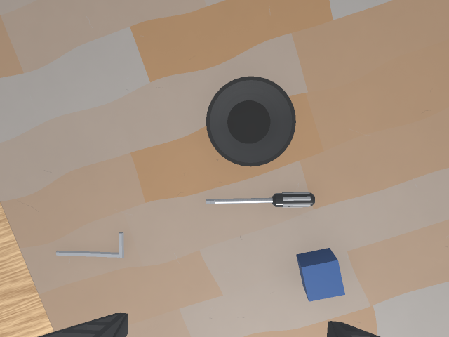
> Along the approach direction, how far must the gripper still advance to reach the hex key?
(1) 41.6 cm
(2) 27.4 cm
2
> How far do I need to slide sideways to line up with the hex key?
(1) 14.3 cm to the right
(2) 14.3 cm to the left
2
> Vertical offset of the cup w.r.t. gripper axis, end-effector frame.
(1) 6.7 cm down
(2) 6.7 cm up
2
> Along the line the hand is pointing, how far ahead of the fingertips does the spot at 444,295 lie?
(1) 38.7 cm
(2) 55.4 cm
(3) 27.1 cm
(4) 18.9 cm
3
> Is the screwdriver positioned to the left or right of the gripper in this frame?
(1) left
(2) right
2
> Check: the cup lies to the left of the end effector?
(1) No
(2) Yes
1
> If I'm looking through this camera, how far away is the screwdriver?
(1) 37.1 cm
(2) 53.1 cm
1
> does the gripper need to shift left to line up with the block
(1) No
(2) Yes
1
